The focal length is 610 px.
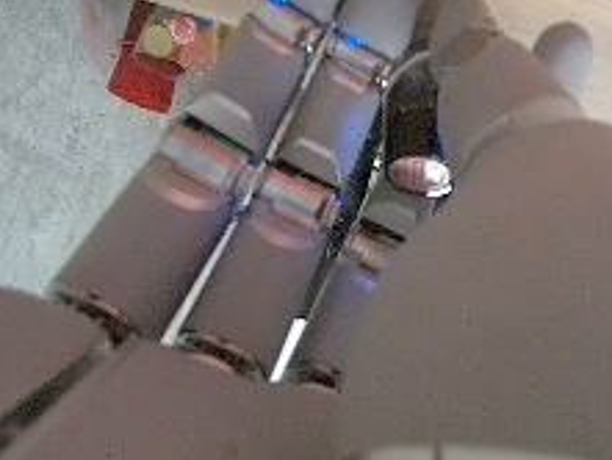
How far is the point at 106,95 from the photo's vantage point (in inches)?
35.70

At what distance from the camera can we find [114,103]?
37.10 inches

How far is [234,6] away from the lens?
0.48 meters

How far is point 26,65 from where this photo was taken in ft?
2.39

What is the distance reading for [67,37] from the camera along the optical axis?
2.586 feet

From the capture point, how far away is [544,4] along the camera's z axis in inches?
12.90

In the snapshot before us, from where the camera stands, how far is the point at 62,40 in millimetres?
775

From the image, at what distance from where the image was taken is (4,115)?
2.344 ft

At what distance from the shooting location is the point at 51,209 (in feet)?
2.79
